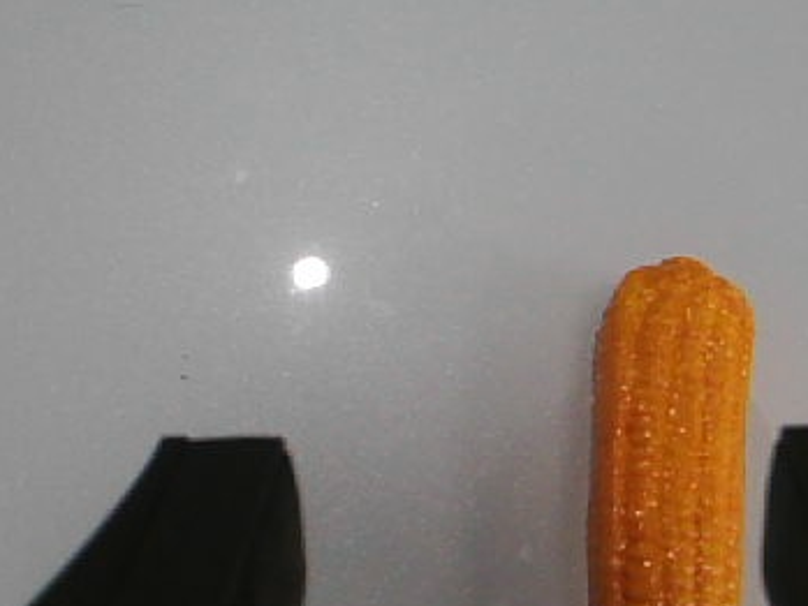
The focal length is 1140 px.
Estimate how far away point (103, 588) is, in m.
0.087
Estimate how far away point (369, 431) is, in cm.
34.7
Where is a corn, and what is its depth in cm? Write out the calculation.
Location: (665, 521)
Endpoints: (588, 509), (743, 517)
Size in pixels = √((743 - 588)² + (517 - 509)²) = 155 px
Real size ≈ 4.0 cm
Depth = focal length · real size / size in pixels = 1140 · 4.0 / 155 = 29.4 cm
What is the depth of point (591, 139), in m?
0.413
